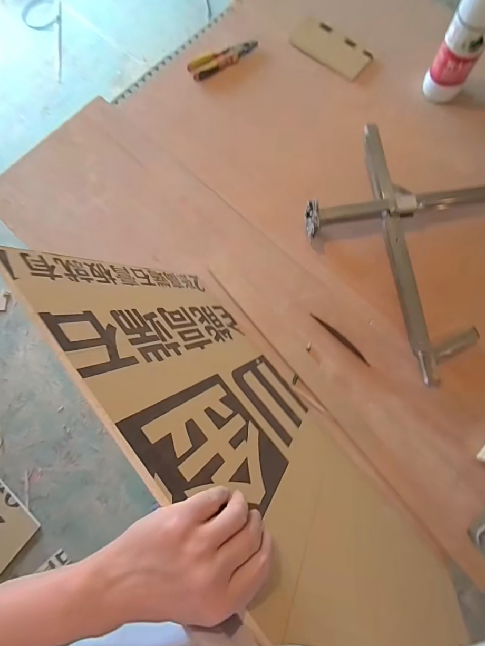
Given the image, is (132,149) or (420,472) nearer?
(420,472)

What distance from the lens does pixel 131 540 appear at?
26.2 cm

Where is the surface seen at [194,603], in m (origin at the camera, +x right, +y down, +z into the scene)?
(-0.034, 0.196, 0.231)

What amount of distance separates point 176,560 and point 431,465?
22.09 inches

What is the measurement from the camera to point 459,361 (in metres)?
0.643

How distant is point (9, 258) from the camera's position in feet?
1.121

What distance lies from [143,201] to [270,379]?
517 millimetres

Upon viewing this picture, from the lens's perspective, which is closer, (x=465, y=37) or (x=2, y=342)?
(x=465, y=37)

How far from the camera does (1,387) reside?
1.370m

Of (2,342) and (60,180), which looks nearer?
(60,180)

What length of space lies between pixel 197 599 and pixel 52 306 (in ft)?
0.948

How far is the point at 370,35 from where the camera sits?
82.0cm

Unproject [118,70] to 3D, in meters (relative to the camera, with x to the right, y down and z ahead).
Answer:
(-0.637, -1.296, 1.689)

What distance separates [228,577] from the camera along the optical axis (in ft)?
0.809

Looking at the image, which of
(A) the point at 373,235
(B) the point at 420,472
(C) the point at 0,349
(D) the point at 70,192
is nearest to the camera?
(B) the point at 420,472

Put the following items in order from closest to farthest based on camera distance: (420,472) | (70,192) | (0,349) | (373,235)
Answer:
(420,472) < (373,235) < (70,192) < (0,349)

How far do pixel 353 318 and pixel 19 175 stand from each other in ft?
2.802

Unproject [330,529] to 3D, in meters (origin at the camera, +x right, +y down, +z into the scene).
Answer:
(0.131, 0.306, 0.488)

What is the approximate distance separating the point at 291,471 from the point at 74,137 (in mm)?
898

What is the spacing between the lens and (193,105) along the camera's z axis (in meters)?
0.821

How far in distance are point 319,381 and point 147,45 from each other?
1985 millimetres

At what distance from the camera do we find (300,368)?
2.209ft

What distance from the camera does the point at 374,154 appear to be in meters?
0.704
